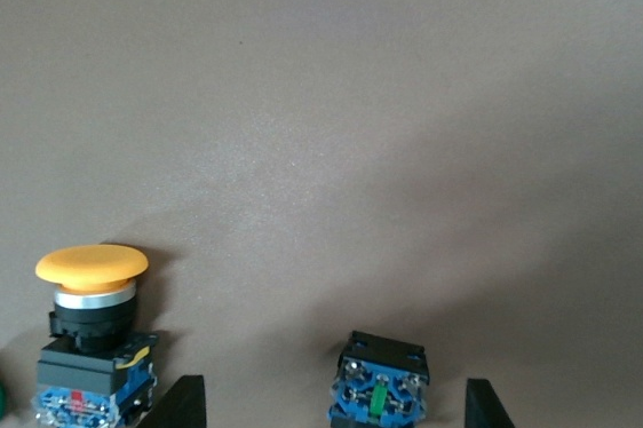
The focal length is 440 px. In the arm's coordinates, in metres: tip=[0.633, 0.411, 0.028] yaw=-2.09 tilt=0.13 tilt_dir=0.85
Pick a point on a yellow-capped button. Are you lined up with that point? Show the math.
Yellow-capped button: at (85, 269)
Going straight down, the gripper lands at: (341, 384)
Gap right in the picture ≈ -0.096 m
Gap up in the picture ≈ 0.044 m
Picture right, in the arm's axes = (cos(yaw), sin(yaw)) = (cos(-2.09), sin(-2.09)) = (-0.496, -0.868)
Picture up, in the arm's axes = (-sin(yaw), cos(yaw)) = (0.868, -0.496)
Move = gap right × picture right + gap up × picture up = -0.096 × (-0.496, -0.868) + 0.044 × (0.868, -0.496) = (0.086, 0.062) m
New position = tip + move = (0.633, 0.411) + (0.086, 0.062) = (0.719, 0.473) m
Length of the move = √(0.086² + 0.062²) = 0.106 m
Lined up (within 0.02 m)? 0.106 ≥ 0.02, so no
